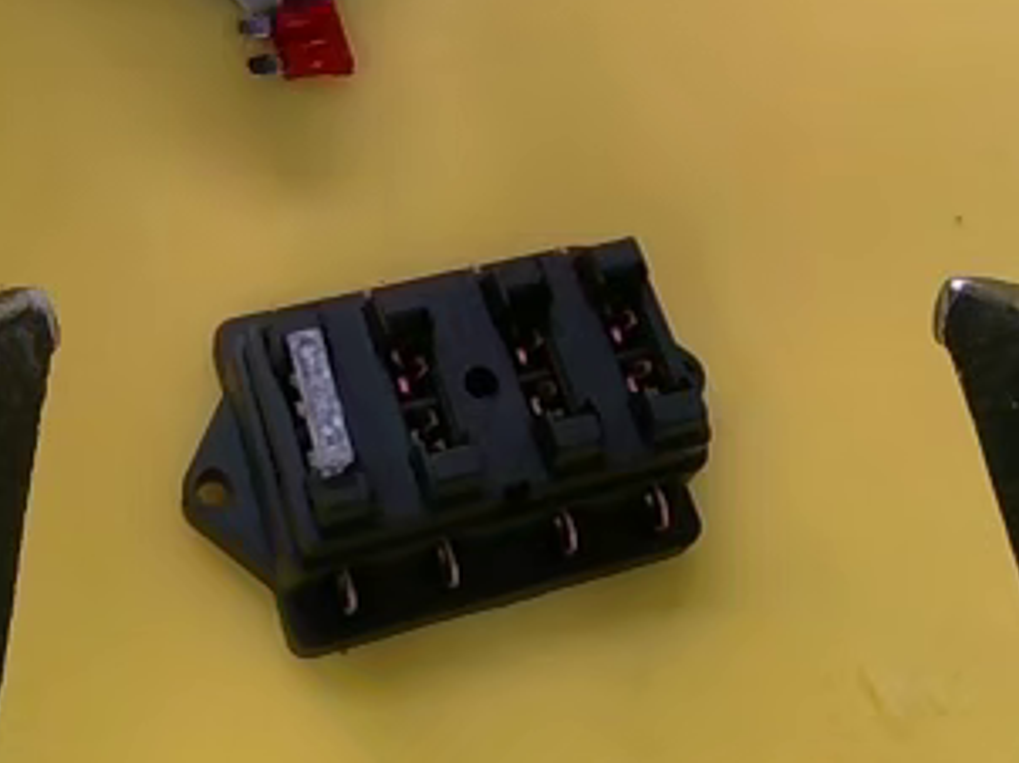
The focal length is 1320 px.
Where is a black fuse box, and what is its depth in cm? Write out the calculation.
Location: (470, 440)
Edges: (183, 507), (704, 392)
Size in pixels = √((704 - 183)² + (507 - 392)²) = 534 px
True size ≈ 7.6 cm
Distance from the camera = focal length × true size / size in pixels = 1320 × 7.6 / 534 = 18.8 cm
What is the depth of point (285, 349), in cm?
18.4
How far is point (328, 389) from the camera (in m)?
0.180
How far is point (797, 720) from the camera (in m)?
0.195
